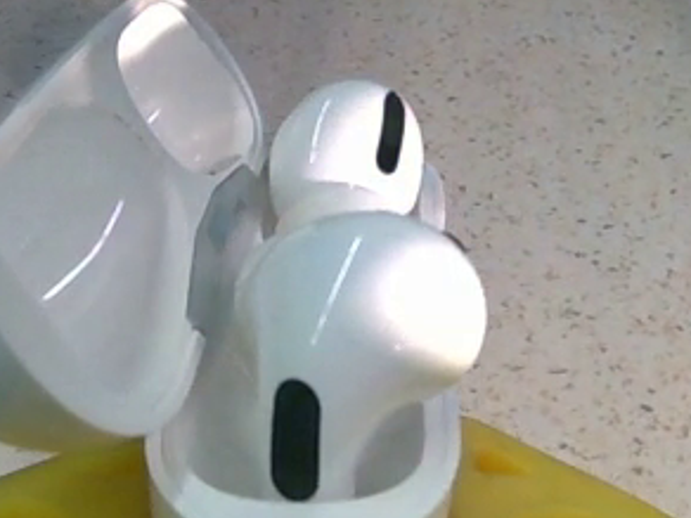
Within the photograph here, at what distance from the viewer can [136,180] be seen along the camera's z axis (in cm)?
7.0

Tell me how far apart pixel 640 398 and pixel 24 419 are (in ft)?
0.947

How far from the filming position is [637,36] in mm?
452

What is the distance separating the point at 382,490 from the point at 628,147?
14.31 inches

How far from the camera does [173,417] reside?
6.1 cm

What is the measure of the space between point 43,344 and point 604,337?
300 millimetres

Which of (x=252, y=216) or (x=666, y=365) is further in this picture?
(x=666, y=365)

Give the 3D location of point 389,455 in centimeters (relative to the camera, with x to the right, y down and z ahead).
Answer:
(0.3, 1.3, 6.2)

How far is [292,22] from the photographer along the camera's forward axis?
434 mm

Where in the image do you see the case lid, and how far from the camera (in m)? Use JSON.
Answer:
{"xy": [67, 275], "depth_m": 0.057}

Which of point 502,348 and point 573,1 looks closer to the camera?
point 502,348

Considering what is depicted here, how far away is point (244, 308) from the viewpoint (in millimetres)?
63

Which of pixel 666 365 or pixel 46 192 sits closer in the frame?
pixel 46 192

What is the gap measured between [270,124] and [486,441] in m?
0.314

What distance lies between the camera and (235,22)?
430 mm

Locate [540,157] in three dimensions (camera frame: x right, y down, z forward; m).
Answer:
(0.081, -0.043, 0.389)

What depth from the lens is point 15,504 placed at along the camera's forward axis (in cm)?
7.1

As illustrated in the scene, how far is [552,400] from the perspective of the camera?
12.33 inches
